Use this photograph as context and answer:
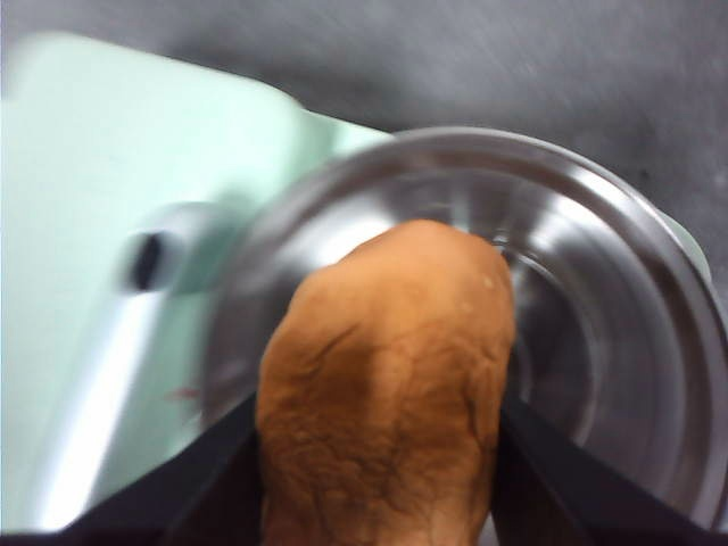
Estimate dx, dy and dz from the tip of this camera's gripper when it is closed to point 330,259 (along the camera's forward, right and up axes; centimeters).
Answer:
(3.5, -1.4, 3.3)

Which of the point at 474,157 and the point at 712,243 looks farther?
the point at 712,243

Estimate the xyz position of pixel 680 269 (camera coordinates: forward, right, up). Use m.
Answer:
(0.131, 0.078, 0.001)

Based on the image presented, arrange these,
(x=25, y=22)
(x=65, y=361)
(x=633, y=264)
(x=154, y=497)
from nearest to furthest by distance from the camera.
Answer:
(x=154, y=497)
(x=633, y=264)
(x=65, y=361)
(x=25, y=22)

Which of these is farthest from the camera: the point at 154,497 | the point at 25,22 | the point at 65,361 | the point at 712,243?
the point at 25,22

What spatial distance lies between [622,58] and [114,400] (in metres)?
0.295

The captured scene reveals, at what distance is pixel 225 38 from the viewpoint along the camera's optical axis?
33.0 centimetres

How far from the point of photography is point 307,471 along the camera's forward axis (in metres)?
0.083

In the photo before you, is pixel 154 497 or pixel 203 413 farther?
pixel 203 413

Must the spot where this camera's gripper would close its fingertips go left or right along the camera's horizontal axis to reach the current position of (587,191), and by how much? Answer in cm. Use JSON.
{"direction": "right", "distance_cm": 5.6}

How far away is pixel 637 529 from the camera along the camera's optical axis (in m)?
0.066

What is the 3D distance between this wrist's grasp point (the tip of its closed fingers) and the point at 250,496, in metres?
0.039

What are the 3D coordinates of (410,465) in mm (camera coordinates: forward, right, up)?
(80, 6, -30)

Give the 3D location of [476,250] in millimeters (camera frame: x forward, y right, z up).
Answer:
(95, 19, 4)

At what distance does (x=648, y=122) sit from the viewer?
27.3 centimetres

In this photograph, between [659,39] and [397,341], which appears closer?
[397,341]

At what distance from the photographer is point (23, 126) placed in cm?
24.8

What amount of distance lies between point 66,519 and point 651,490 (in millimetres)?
194

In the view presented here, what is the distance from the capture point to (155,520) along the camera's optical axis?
0.227ft

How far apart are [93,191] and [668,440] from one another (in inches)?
9.53

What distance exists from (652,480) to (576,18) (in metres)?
0.249

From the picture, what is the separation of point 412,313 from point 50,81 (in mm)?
250

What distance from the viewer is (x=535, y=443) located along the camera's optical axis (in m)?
0.088

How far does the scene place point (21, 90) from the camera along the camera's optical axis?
0.251 metres

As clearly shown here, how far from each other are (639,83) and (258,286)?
239 millimetres

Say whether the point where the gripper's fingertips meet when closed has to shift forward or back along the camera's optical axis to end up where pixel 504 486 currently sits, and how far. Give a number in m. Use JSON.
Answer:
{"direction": "back", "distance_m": 0.031}

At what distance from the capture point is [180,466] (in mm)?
83
